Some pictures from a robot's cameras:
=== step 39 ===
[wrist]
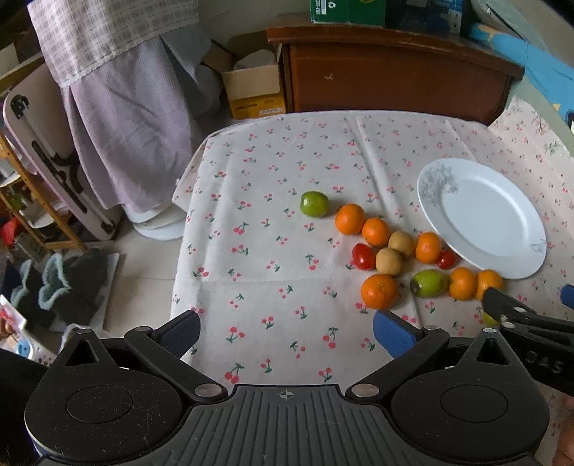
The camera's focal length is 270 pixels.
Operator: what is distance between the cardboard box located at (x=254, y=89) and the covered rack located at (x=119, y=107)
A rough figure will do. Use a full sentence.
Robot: The actual distance between the cardboard box located at (x=254, y=89) and the covered rack located at (x=119, y=107) is close to 29 cm.
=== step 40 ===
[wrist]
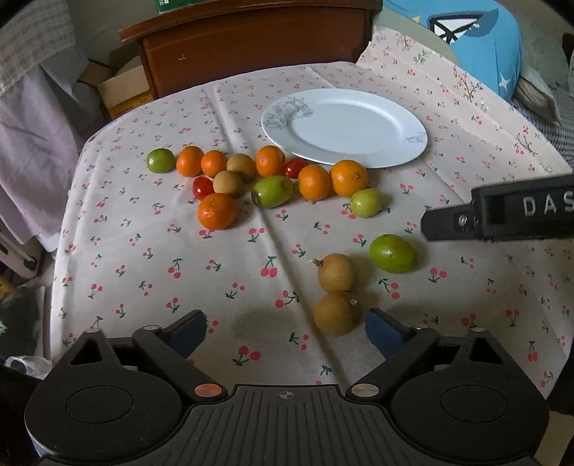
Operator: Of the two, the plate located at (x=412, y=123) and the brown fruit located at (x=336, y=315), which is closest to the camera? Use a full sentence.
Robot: Looking at the plate located at (x=412, y=123) and the brown fruit located at (x=336, y=315), what sits nearer the lens is the brown fruit.
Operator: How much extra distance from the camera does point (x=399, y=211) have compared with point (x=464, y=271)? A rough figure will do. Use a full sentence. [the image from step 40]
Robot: The distance from the camera to point (x=399, y=211) exceeds that to point (x=464, y=271) by 4 cm.
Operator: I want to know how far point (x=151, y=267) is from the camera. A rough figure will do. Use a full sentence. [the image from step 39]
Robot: From where the picture was taken, point (x=151, y=267) is about 67 cm away.
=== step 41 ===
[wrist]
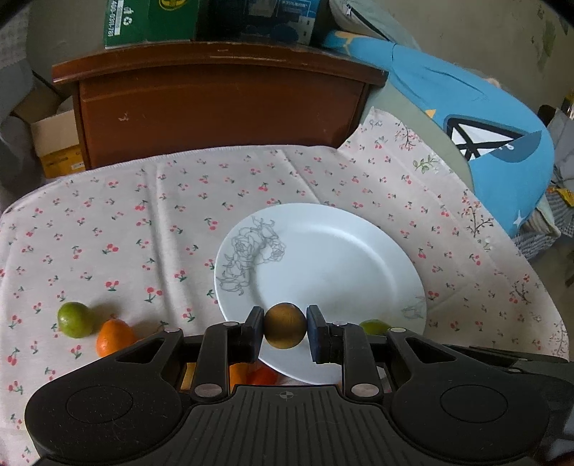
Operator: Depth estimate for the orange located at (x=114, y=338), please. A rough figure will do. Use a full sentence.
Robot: The orange located at (x=114, y=338) sits 15 cm from the camera.
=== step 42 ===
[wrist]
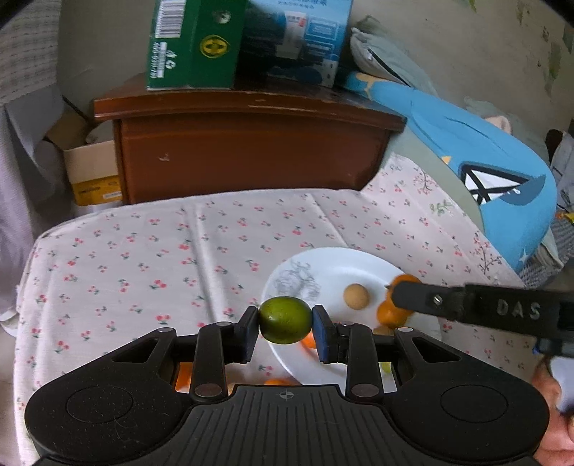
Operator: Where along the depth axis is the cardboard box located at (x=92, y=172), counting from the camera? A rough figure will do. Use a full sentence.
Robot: The estimated depth of the cardboard box located at (x=92, y=172) from the camera is 39 cm.
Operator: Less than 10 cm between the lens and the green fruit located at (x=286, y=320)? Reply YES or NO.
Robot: NO
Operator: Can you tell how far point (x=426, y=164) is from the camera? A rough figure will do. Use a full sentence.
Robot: The camera is separated from point (x=426, y=164) by 38 cm.
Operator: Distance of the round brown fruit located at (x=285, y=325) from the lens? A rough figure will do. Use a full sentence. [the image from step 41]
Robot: The distance from the camera to the round brown fruit located at (x=285, y=325) is 13 cm.
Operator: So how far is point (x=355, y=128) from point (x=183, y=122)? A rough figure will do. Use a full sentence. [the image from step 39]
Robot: Point (x=355, y=128) and point (x=183, y=122) sit about 34 cm from each other.
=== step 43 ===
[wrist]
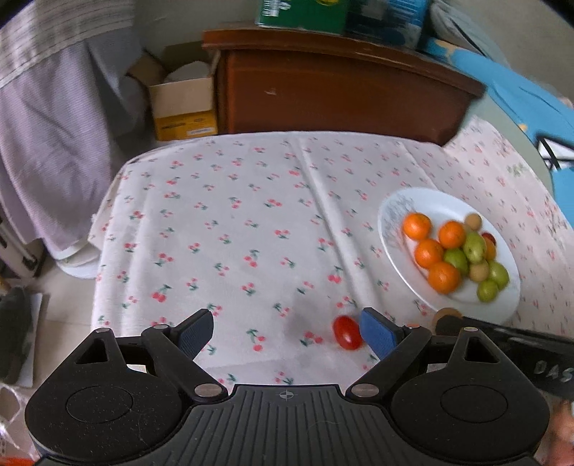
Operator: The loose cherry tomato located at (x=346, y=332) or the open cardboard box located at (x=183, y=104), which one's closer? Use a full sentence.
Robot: Comparing the open cardboard box located at (x=183, y=104) and the loose cherry tomato located at (x=346, y=332), the smaller distance from the camera belongs to the loose cherry tomato.
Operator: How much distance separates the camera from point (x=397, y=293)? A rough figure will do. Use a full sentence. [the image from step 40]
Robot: The range from the camera to point (x=397, y=293) is 17 cm.
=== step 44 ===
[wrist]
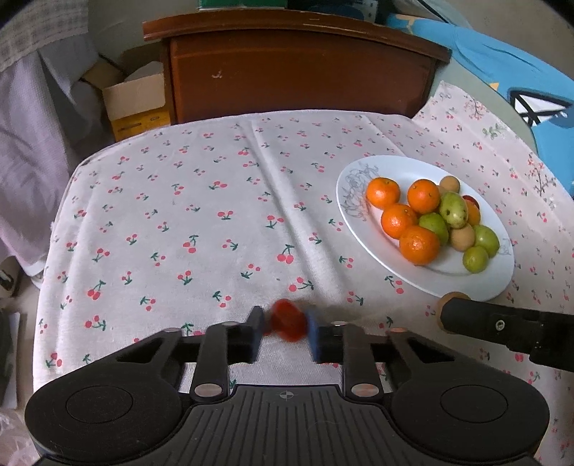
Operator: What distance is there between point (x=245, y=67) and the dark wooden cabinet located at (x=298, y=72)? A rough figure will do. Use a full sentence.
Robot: A straight line from point (x=245, y=67) to the dark wooden cabinet located at (x=298, y=72) would be 8 cm long.
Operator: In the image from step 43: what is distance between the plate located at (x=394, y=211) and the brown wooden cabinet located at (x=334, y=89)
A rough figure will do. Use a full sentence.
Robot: The estimated distance from the brown wooden cabinet located at (x=334, y=89) to the plate located at (x=394, y=211) is 21 cm.
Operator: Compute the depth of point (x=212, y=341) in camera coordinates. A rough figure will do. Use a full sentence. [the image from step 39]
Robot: Looking through the camera, point (x=212, y=341) is about 22 cm away.
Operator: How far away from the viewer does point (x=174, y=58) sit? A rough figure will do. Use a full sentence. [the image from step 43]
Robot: The camera sees point (x=174, y=58) at a depth of 55 cm.
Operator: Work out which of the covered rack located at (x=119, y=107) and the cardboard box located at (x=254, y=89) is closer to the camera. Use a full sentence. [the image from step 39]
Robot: From the camera's viewpoint, the closer of the covered rack located at (x=119, y=107) and the cardboard box located at (x=254, y=89) is the covered rack.
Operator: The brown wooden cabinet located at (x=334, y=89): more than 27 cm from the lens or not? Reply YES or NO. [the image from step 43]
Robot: YES
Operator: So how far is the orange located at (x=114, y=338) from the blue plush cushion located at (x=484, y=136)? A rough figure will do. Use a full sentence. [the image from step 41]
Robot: The direct distance between the orange located at (x=114, y=338) and the blue plush cushion located at (x=484, y=136) works out to 42 cm.
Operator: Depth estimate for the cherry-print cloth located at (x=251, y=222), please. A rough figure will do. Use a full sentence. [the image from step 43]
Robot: The distance between the lens and the cherry-print cloth located at (x=251, y=222) is 27 cm.
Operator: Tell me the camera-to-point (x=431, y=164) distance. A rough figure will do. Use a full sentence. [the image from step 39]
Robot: Point (x=431, y=164) sits 31 cm from the camera.
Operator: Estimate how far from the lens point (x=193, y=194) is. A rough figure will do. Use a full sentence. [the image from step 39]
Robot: Point (x=193, y=194) lies at roughly 33 cm from the camera.
